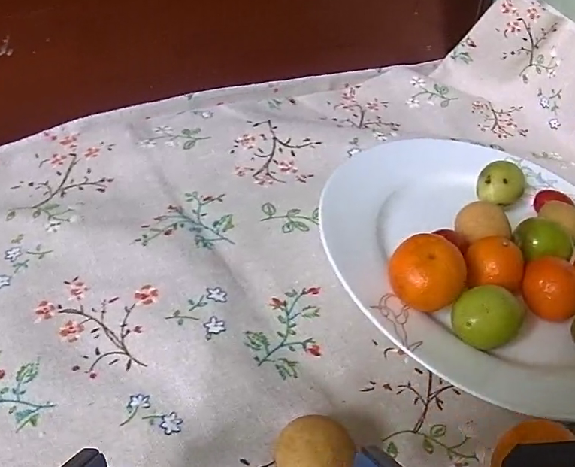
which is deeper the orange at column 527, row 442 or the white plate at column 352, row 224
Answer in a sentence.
Of the two, the orange at column 527, row 442 and the white plate at column 352, row 224, the farther is the white plate.
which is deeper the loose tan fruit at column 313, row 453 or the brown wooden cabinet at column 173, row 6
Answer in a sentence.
Of the two, the loose tan fruit at column 313, row 453 and the brown wooden cabinet at column 173, row 6, the farther is the brown wooden cabinet.
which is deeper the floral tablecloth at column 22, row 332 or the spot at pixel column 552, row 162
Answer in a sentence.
Of the two, the floral tablecloth at column 22, row 332 and the spot at pixel column 552, row 162, the farther is the spot at pixel column 552, row 162.
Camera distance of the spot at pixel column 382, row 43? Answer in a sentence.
Relative to the camera, the spot at pixel column 382, row 43 sits at a depth of 42 centimeters.
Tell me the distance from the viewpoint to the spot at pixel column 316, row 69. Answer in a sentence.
From the viewpoint of this photo, the spot at pixel column 316, row 69 is 40 centimeters away.
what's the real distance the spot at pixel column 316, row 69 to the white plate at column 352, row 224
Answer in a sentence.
distance from the spot at pixel column 316, row 69 to the white plate at column 352, row 224 is roughly 17 centimeters
